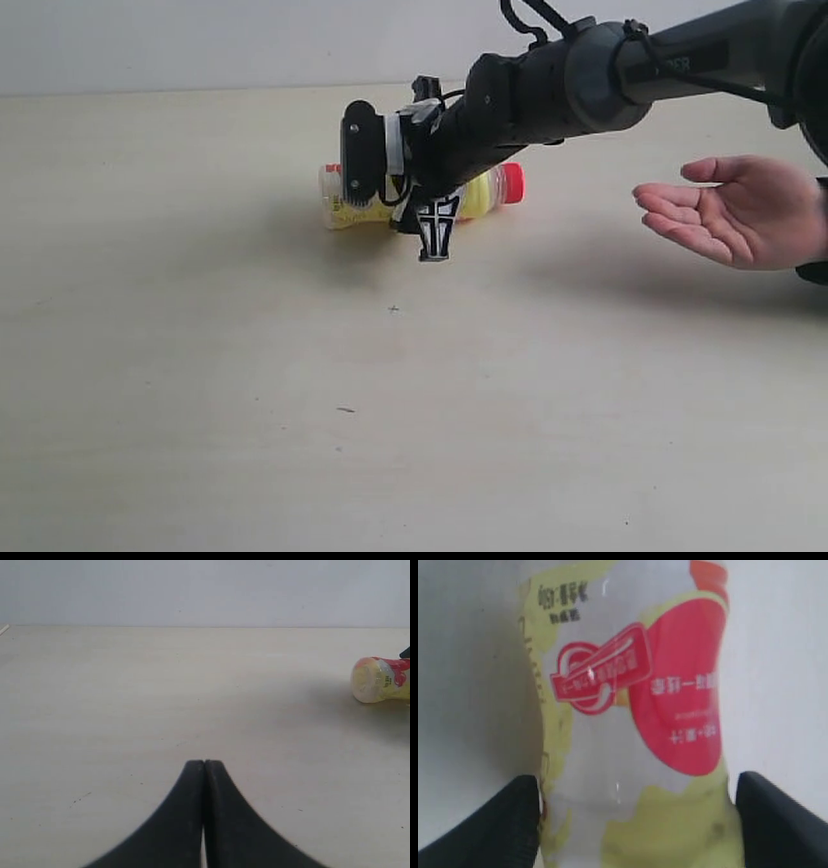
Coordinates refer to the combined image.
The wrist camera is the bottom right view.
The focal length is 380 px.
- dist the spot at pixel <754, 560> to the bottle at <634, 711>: 153 mm
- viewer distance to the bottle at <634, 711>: 95 mm
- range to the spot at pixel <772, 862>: 95 mm
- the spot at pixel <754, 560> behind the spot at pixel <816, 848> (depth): 128 mm
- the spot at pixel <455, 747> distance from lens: 122 mm
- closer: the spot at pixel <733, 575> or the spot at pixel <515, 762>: the spot at pixel <515, 762>
